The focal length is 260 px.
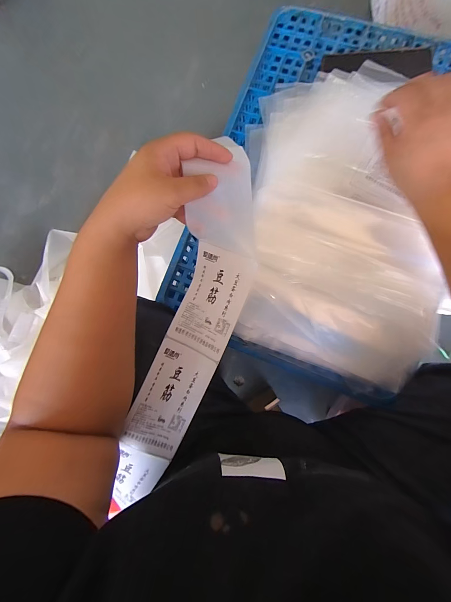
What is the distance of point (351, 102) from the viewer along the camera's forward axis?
38.7cm

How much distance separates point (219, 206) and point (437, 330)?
0.34 m

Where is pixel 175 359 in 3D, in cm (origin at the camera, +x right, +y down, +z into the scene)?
(-6.2, 7.2, 32.0)

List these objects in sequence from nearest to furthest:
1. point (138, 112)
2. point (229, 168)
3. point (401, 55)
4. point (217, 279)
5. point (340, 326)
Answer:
point (229, 168) < point (217, 279) < point (340, 326) < point (401, 55) < point (138, 112)

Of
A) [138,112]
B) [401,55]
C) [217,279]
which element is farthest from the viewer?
[138,112]

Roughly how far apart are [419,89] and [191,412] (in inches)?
16.52

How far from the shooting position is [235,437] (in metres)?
0.34

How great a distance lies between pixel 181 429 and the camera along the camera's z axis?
0.32 meters

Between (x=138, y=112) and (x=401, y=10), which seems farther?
(x=138, y=112)

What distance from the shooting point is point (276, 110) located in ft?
1.35

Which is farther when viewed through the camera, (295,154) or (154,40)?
(154,40)

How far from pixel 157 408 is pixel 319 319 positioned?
246 mm

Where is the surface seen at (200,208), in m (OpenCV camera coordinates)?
(-0.024, -0.091, 0.257)

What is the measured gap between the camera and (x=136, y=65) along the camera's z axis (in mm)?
792

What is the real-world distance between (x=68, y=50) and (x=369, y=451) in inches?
49.33

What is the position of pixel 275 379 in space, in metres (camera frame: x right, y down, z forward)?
(0.130, 0.204, 0.669)

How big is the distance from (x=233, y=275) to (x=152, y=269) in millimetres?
378

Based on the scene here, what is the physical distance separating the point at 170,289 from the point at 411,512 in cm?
36.8

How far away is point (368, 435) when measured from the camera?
1.134ft

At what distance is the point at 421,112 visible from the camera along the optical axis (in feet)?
0.81

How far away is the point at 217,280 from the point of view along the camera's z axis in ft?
1.02

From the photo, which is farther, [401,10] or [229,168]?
[401,10]

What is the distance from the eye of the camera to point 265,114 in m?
0.42
